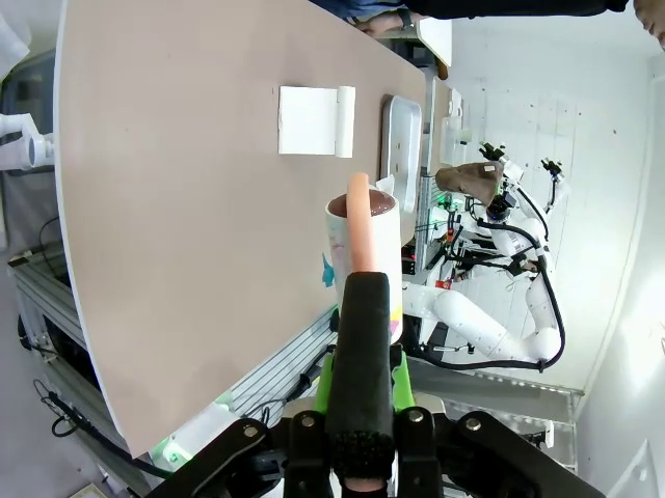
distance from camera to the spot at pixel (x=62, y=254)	90.0 centimetres
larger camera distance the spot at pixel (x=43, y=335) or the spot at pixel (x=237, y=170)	the spot at pixel (x=43, y=335)
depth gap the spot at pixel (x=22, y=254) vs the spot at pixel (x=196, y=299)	36.8 centimetres
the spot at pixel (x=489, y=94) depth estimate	329.6 centimetres
